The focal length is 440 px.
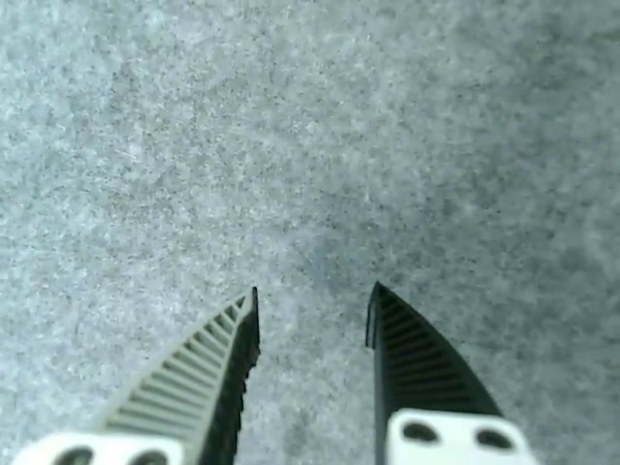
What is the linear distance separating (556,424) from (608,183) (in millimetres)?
76

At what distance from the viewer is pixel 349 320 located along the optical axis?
0.460ft

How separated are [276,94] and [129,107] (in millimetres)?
49

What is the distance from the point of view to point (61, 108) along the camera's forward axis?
0.15 m

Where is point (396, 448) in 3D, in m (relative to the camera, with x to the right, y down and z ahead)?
(0.015, 0.034, 0.069)

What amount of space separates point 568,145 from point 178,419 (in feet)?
0.42

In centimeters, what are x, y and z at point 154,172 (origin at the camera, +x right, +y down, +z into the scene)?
(-4.8, -1.8, 14.4)

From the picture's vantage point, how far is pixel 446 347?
9.4 cm

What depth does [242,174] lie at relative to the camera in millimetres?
141

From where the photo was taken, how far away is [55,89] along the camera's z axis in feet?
0.48

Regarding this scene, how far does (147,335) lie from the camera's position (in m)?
0.15

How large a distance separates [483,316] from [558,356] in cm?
2.6

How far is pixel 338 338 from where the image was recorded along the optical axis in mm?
141

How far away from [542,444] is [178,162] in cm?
14.7

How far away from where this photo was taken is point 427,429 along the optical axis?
0.07 m

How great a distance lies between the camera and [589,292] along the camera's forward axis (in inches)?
5.28

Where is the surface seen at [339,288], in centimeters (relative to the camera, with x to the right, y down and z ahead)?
(1.2, 1.9, 14.0)

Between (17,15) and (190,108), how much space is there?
0.221 ft
